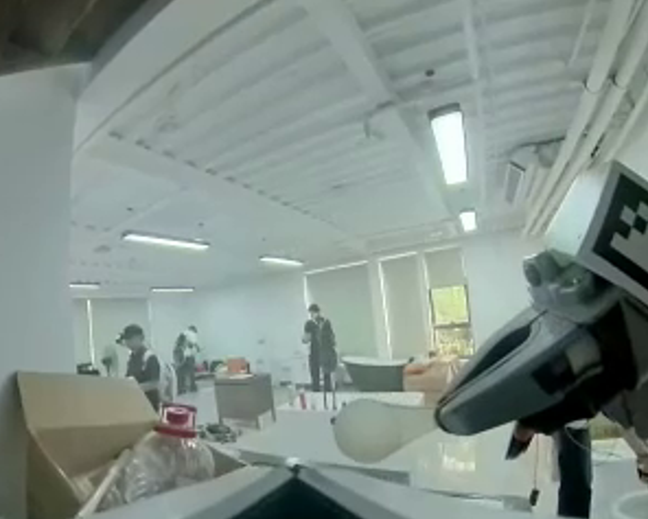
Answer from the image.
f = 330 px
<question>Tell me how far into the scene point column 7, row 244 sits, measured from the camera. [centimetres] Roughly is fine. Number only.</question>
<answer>89</answer>
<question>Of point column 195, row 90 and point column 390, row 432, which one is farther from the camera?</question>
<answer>point column 195, row 90</answer>
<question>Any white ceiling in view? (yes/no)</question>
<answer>Yes</answer>
